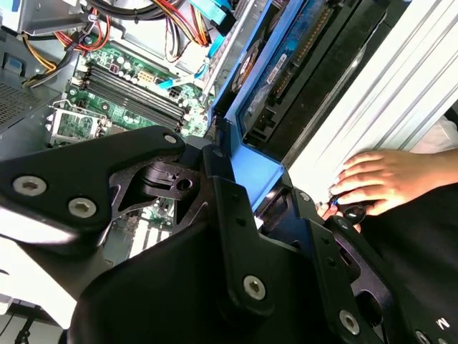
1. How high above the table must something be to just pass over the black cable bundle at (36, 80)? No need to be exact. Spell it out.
Five centimetres.
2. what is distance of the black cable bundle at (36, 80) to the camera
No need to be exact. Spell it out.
Thirty-five centimetres.
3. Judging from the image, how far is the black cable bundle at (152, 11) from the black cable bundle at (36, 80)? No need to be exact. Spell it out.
Eighteen centimetres.
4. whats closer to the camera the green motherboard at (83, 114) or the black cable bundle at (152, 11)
The black cable bundle.
